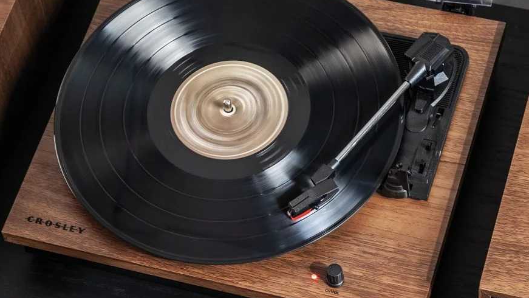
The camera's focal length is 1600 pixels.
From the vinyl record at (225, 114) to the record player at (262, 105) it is 3 centimeters.
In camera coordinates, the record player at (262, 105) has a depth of 138 centimeters.
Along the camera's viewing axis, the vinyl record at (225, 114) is 138 centimeters out.
